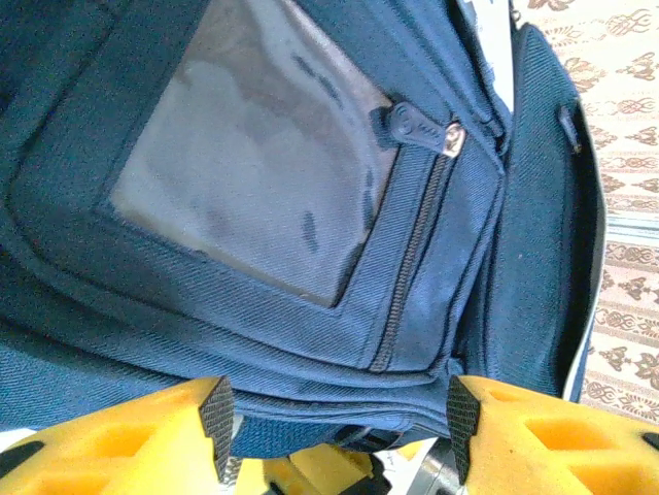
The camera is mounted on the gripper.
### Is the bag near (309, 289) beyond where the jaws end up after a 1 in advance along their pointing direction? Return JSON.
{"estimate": true}

